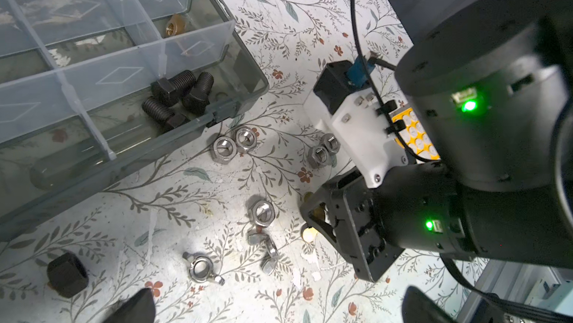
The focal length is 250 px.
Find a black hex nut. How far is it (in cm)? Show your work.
Pixel: (66, 269)
Edge pixels: (56, 258), (77, 293)
Apparent size = √((77 - 56)² + (293 - 258)²) = 41 px
Real size ≈ 2.6 cm
Depth = focal length × real size / apparent size = 250 × 2.6 / 41 = 15.9 cm
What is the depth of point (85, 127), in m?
0.21
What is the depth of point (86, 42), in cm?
23.1
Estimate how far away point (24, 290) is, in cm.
16.8
